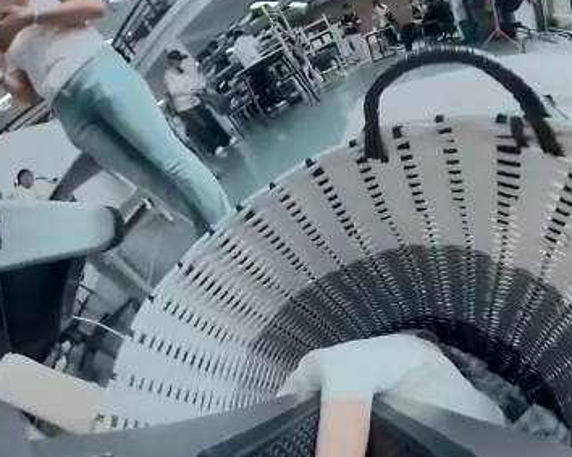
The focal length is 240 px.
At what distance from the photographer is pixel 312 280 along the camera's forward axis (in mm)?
309

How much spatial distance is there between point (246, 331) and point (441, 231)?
268 millimetres

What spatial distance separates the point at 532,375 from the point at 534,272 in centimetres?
16.6

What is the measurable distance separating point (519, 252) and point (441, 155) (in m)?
0.109

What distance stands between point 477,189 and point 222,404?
0.363 m

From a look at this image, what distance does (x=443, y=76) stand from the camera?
148.2 centimetres

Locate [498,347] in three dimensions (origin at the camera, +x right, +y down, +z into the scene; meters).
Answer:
(0.275, 0.152, 0.218)

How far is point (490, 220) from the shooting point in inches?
6.21

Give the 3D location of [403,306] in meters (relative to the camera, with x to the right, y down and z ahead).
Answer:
(0.165, 0.109, 0.309)

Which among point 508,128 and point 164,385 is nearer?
point 508,128

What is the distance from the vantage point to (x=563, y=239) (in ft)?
0.327

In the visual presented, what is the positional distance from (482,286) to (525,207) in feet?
0.413

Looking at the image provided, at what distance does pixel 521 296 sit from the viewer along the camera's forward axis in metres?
0.164

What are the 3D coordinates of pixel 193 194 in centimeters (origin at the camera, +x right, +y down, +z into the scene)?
(-35.6, -13.3, 95.9)

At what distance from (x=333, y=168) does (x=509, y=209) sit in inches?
5.86

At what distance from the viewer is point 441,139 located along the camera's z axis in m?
0.147

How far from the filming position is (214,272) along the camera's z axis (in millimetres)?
272

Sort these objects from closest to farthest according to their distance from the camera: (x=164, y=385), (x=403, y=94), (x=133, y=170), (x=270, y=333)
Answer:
(x=164, y=385), (x=270, y=333), (x=133, y=170), (x=403, y=94)

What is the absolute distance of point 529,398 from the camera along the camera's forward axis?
16.6 cm

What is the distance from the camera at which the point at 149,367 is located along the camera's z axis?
0.232 metres

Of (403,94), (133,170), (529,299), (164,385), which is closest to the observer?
(529,299)
